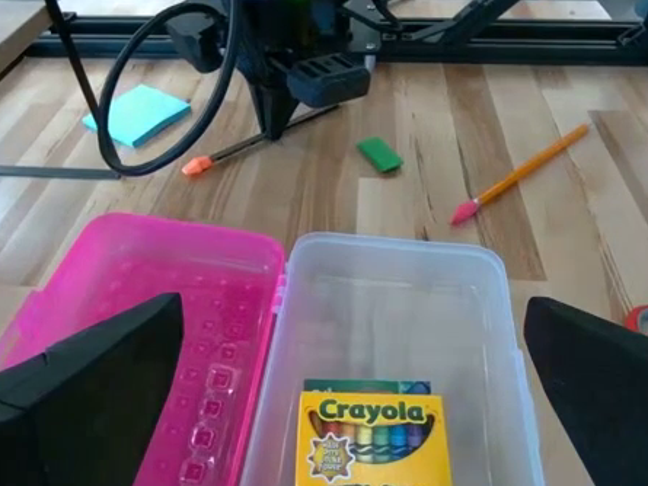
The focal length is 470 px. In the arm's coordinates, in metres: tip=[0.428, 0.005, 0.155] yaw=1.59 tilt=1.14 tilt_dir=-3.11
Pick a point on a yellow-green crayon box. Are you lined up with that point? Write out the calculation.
Yellow-green crayon box: pixel (372, 441)
Where the gripper would land if it went straight down: below the picture
Gap right in the picture ≈ 0.008 m
Gap up in the picture ≈ 0.022 m
Picture right, in the arm's axes = (cos(yaw), sin(yaw)) = (cos(1.59), sin(1.59)) = (-0.019, 1.000)
Picture up, in the arm's axes = (-sin(yaw), cos(yaw)) = (-1.000, -0.019)
Move = gap right × picture right + gap up × picture up = 0.008 × (-0.019, 1.000) + 0.022 × (-1.000, -0.019) = (-0.022, 0.008) m
Target = tip + move = (0.428, 0.005) + (-0.022, 0.008) = (0.406, 0.013) m
Distance to move = √((-0.022)² + 0.008²) = 0.023 m
Lined up (within 0.02 m)? 0.023 ≥ 0.02, so no
